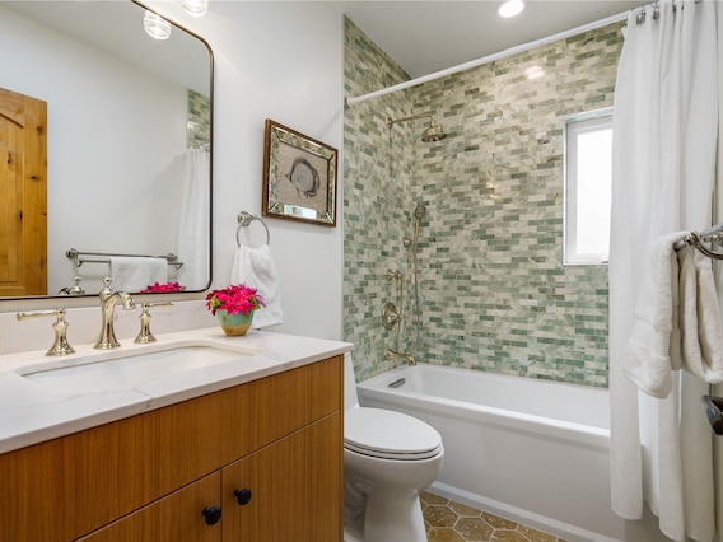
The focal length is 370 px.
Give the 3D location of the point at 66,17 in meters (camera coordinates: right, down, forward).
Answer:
(-0.84, -0.72, 1.06)

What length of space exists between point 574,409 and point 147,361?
230cm

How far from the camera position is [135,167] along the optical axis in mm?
1202

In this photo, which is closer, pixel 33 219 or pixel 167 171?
pixel 33 219

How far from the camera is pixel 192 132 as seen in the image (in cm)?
135

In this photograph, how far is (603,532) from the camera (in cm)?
158

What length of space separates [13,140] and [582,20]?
281 centimetres

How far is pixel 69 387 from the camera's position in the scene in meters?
0.88

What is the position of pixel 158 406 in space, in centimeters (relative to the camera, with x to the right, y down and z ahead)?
(-36, 24, 65)

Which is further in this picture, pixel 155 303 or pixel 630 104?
pixel 630 104

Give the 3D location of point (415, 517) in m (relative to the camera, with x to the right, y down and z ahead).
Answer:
(0.22, 1.00, 1.50)

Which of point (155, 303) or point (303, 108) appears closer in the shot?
point (155, 303)

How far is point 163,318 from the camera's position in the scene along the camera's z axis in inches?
49.4

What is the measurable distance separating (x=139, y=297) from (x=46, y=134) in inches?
20.2

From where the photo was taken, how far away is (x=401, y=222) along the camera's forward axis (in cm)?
274

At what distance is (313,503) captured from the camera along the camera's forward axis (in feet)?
3.30

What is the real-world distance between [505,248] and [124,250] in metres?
2.17

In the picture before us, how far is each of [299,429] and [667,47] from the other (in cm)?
191

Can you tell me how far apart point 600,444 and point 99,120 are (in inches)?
87.0

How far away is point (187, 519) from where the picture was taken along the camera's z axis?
0.71 meters

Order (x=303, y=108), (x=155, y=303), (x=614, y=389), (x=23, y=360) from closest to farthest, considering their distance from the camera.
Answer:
(x=23, y=360), (x=155, y=303), (x=614, y=389), (x=303, y=108)

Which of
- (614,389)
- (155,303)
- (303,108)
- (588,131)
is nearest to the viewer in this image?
(155,303)

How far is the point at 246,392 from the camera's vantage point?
815mm
